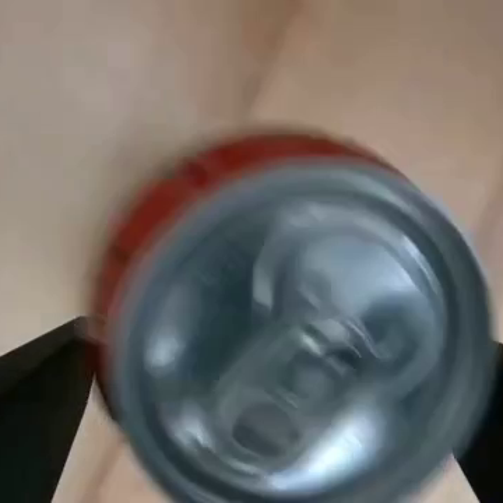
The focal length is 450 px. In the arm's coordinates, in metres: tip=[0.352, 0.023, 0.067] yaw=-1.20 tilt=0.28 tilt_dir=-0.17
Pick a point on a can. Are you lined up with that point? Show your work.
Can: at (292, 299)
Spot straight below the gripper: (260, 330)
Offset right in the picture ≈ -0.002 m
Offset up in the picture ≈ 0.015 m
Picture right, in the arm's axes = (cos(yaw), sin(yaw)) = (cos(-1.20), sin(-1.20)) = (0.362, -0.932)
Picture up, in the arm's axes = (-sin(yaw), cos(yaw)) = (0.932, 0.362)
Move = offset right × picture right + offset up × picture up = -0.002 × (0.362, -0.932) + 0.015 × (0.932, 0.362) = (0.013, 0.007) m
Goal = tip + move = (0.352, 0.023) + (0.013, 0.007) = (0.365, 0.030) m
Length of the move = √(0.013² + 0.007²) = 0.015 m
Lined up (within 0.02 m)? 0.015 < 0.02, so yes
